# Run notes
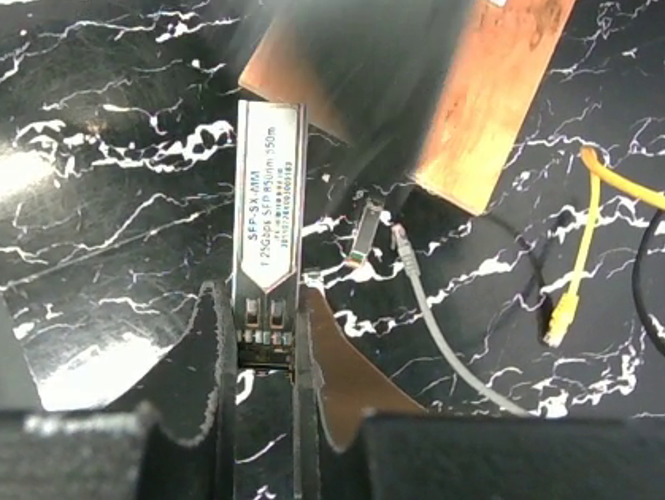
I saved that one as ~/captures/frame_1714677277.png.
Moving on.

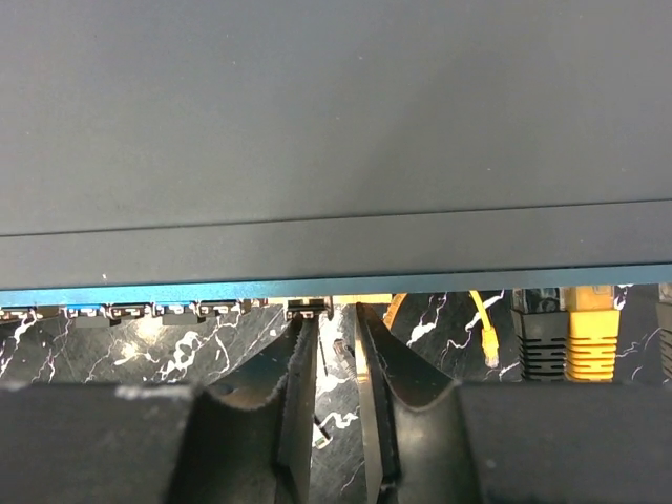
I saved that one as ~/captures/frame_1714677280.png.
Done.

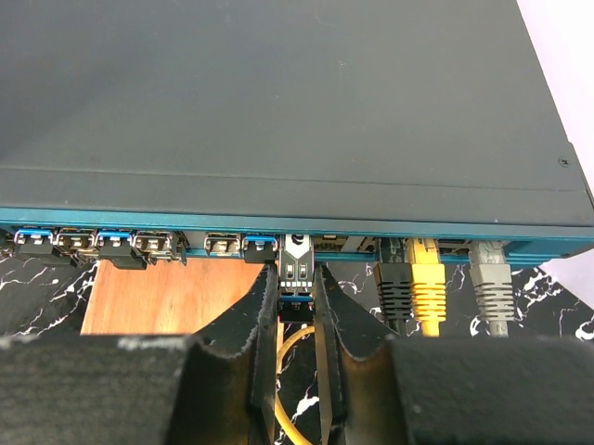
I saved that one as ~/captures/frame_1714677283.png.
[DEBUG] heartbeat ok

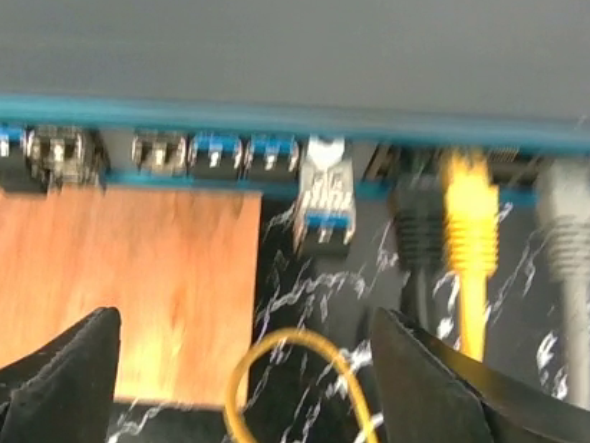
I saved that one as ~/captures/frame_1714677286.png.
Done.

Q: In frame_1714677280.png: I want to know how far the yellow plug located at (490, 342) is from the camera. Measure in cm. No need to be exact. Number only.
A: 41
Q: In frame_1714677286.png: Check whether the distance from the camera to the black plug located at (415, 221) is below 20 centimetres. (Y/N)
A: Y.
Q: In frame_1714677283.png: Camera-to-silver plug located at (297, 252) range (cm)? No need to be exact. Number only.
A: 14
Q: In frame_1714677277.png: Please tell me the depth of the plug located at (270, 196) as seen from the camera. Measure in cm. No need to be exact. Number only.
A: 12
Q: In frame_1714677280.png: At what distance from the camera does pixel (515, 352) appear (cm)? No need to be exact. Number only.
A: 42
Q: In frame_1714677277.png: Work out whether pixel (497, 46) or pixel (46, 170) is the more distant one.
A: pixel (497, 46)
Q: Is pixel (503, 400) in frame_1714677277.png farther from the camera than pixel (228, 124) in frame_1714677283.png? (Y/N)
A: Y.
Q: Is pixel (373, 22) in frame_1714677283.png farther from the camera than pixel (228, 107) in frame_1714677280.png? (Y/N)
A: Y.
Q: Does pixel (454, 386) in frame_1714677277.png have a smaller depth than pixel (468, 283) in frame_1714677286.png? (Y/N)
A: N.
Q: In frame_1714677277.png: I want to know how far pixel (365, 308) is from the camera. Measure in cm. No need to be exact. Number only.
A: 49
